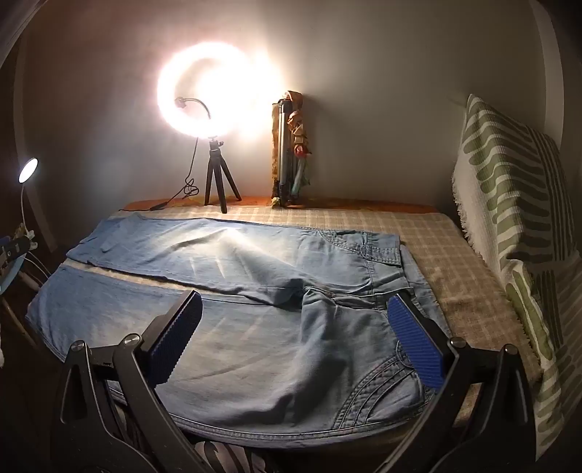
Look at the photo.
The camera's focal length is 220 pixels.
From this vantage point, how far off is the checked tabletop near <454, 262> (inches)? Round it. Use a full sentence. The camera is separated from the checked tabletop near <454, 262> by 15 in.
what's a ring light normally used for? it's normally used to give even lighting for photos or videos.
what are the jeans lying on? the jeans are lying on a checked cloth.
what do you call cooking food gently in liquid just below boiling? simmering
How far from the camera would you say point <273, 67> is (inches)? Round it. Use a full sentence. The scene depth at point <273, 67> is 19 in.
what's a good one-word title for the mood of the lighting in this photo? glow
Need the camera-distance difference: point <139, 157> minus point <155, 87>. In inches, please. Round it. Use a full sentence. The depth of point <139, 157> exceeds that of point <155, 87> by 6 in.
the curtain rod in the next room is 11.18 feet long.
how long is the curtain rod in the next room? the curtain rod is 11.18 feet long.
